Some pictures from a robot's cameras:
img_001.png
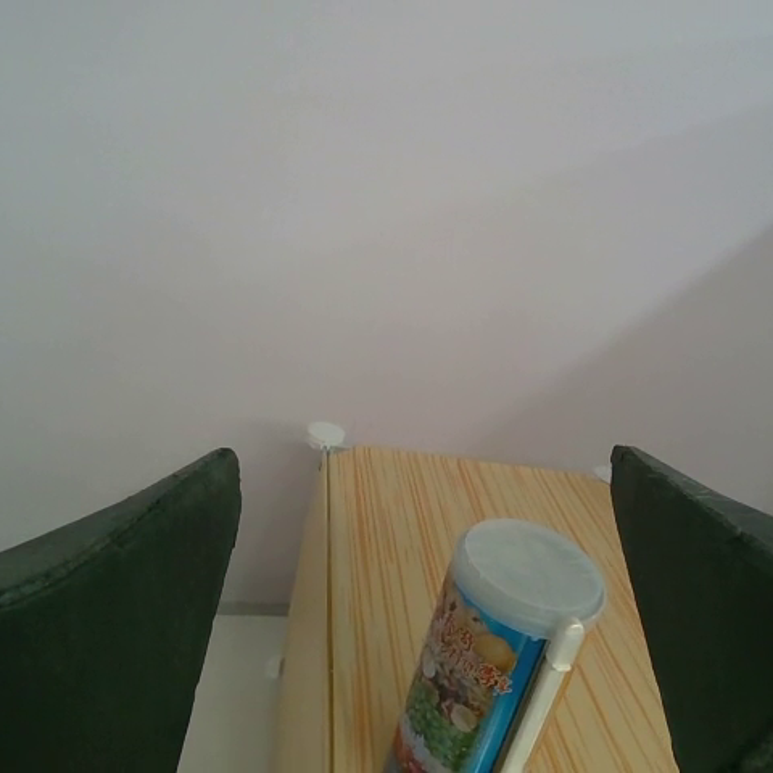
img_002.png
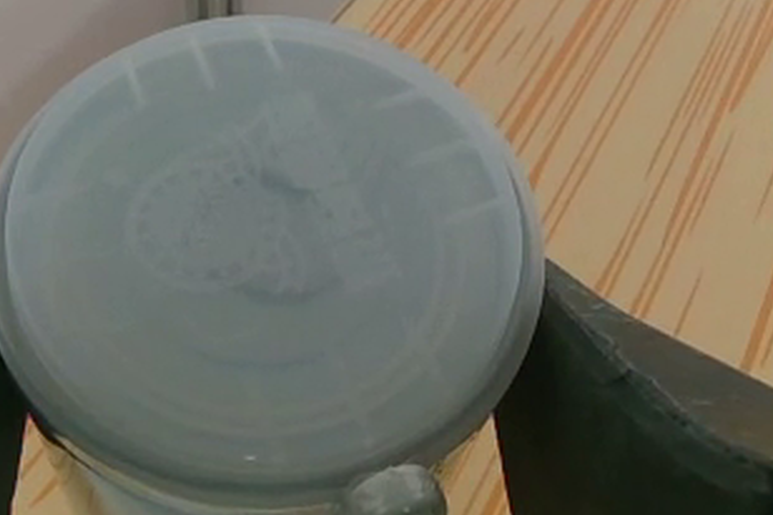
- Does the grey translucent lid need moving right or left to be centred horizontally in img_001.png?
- Left
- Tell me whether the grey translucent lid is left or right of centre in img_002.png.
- Left
